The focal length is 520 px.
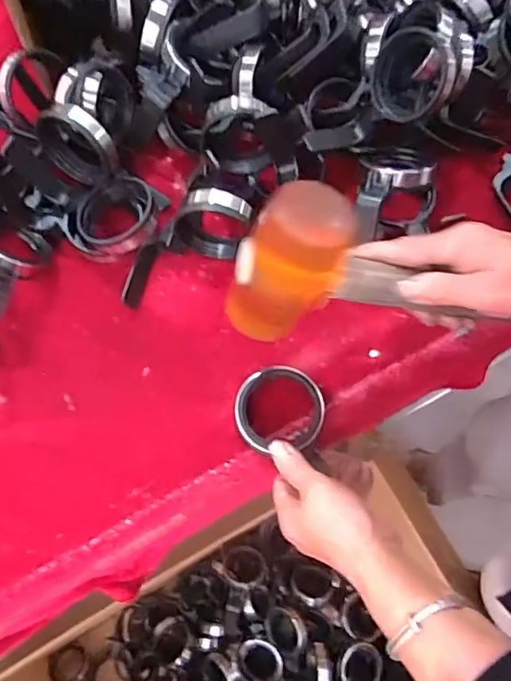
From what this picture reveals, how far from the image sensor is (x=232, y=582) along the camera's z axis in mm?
867

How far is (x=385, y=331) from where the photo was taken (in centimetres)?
45.6

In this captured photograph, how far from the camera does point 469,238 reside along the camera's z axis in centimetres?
33.1

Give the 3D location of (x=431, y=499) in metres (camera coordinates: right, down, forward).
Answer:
(0.335, 0.303, 0.991)

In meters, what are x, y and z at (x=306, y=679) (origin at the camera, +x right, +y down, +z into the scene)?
(0.082, 0.543, 0.831)

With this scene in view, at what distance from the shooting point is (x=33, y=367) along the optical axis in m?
0.46

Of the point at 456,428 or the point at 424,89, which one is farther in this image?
the point at 456,428

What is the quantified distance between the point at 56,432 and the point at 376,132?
0.40m

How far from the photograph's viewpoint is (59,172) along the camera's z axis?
1.575 feet

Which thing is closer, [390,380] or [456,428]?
[390,380]

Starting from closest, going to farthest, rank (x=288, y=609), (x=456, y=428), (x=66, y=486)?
1. (x=66, y=486)
2. (x=288, y=609)
3. (x=456, y=428)

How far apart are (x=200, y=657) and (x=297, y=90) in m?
0.89

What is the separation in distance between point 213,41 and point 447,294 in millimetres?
335

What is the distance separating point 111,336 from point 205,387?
10.1cm

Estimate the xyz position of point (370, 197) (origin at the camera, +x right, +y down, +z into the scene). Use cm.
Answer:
(9.9, -12.2, 44.4)

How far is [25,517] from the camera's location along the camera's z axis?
0.41 meters

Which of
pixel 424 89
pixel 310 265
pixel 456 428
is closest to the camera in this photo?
pixel 310 265

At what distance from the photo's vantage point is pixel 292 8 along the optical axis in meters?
0.52

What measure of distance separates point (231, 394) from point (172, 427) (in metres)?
0.06

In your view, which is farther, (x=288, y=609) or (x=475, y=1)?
(x=288, y=609)

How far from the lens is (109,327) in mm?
472

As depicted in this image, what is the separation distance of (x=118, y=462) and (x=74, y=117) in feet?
0.94

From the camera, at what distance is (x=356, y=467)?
42.5 cm
